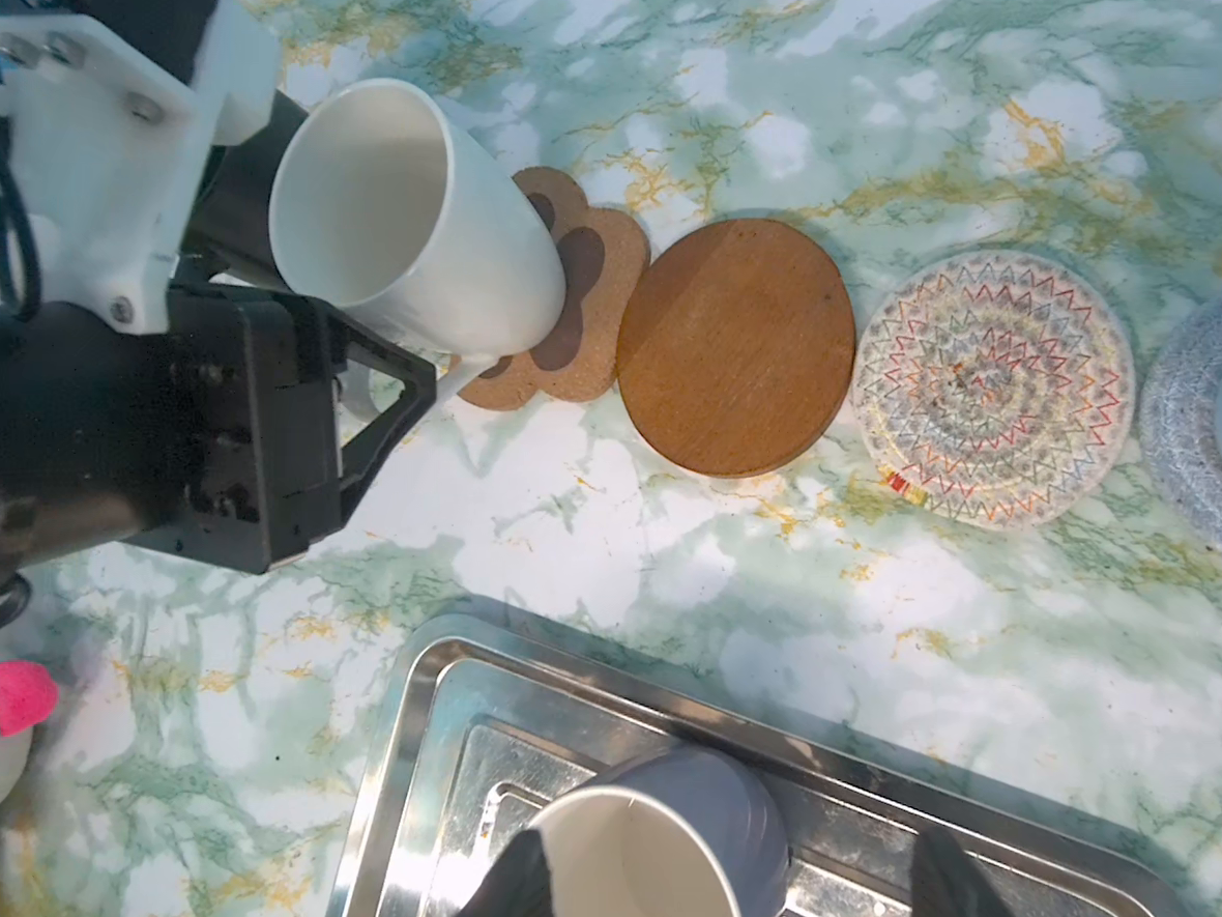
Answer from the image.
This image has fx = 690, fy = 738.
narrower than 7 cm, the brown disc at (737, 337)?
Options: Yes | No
No
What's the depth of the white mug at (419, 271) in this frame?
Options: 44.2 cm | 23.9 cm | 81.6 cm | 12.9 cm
23.9 cm
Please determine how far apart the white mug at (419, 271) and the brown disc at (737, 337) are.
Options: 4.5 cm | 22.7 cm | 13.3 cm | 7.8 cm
13.3 cm
